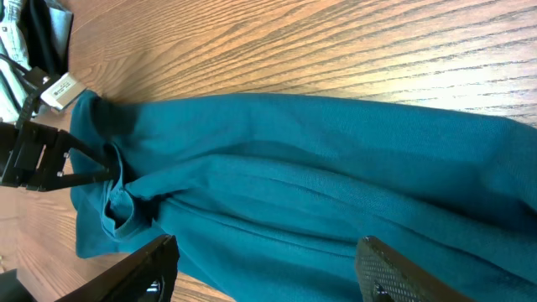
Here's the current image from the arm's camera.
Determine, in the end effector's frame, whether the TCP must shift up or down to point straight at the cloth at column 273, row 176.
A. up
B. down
B.

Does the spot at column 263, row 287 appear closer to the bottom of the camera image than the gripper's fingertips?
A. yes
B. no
A.

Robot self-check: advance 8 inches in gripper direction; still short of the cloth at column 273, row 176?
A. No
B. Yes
A.

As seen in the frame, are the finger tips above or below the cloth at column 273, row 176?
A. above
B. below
B.

